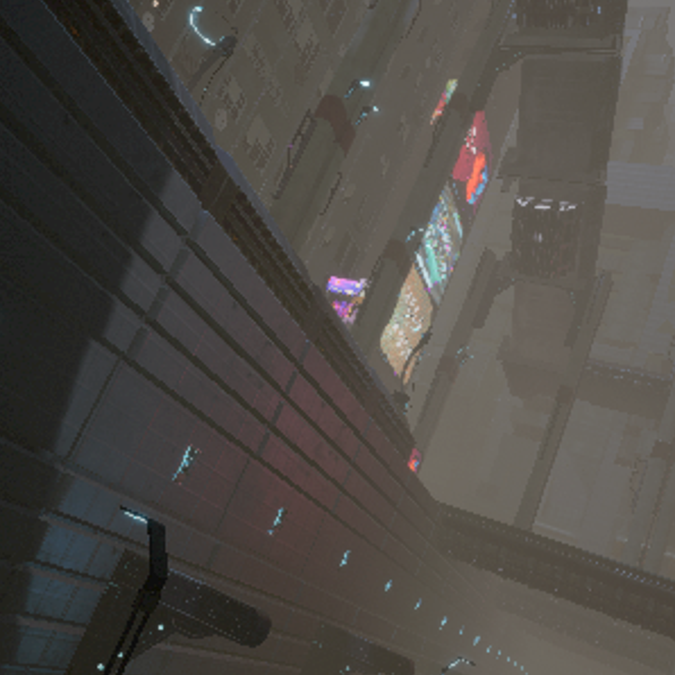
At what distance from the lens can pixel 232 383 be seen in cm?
1743

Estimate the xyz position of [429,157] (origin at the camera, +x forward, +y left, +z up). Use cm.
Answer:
(3653, -454, 875)

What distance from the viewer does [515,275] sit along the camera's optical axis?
47416mm

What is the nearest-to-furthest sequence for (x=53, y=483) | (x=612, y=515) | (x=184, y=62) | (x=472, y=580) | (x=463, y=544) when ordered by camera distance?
(x=53, y=483) < (x=184, y=62) < (x=463, y=544) < (x=472, y=580) < (x=612, y=515)

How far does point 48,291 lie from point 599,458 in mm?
57917

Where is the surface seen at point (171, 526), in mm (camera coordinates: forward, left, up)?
(16422, 3833, -4396)

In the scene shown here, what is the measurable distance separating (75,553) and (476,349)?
66.2 meters

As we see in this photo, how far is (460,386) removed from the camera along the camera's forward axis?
75.8m

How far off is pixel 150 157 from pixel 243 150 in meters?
21.2

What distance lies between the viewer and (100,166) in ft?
41.7

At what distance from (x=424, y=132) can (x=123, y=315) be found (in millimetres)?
45112

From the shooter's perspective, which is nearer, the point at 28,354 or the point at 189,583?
the point at 28,354

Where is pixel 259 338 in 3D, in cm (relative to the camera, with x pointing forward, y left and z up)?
(1807, 193, -7)

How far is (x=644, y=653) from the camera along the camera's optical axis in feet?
156

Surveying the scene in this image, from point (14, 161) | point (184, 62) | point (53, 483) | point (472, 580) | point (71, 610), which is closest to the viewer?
point (14, 161)

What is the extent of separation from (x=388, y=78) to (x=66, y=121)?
36.1 meters

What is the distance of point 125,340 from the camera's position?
1403 cm

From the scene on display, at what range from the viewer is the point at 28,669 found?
13.7m

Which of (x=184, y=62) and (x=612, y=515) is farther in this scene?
(x=612, y=515)

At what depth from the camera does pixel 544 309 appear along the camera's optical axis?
161ft

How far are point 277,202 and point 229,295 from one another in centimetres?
997

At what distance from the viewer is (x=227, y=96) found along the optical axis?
1289 inches
